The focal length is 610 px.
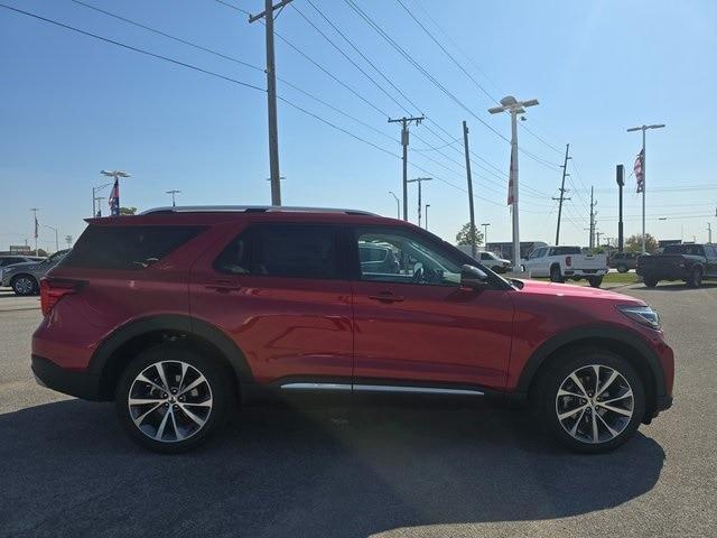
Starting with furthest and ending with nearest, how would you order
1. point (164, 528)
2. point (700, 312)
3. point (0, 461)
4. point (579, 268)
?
point (579, 268) > point (700, 312) > point (0, 461) > point (164, 528)

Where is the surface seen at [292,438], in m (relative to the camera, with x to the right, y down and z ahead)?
(-0.54, 1.39, 5.01)

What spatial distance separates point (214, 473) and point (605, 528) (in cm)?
253

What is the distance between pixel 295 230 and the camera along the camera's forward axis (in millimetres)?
4781

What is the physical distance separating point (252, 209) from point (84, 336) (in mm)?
1600

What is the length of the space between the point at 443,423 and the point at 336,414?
987mm

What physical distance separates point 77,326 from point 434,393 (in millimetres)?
2731

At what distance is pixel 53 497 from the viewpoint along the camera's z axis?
3.84 m

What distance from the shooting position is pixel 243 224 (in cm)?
481

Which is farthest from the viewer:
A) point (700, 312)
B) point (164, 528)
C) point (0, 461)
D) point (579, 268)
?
point (579, 268)

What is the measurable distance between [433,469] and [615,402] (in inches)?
60.4

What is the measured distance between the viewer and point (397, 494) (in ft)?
12.9

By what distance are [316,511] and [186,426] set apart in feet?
4.77

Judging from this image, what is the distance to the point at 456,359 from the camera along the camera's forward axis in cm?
453

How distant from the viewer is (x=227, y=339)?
4523mm

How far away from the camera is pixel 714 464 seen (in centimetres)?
442

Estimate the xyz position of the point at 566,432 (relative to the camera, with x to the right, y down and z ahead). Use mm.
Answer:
(1573, 1234, 4641)

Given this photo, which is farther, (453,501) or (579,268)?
(579,268)

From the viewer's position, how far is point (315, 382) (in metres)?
4.52

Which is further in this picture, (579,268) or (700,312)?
(579,268)

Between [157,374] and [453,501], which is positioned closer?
[453,501]

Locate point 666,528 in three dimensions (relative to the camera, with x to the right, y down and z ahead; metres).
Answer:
(1.75, 1.47, 3.48)

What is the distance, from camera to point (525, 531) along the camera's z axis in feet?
11.3
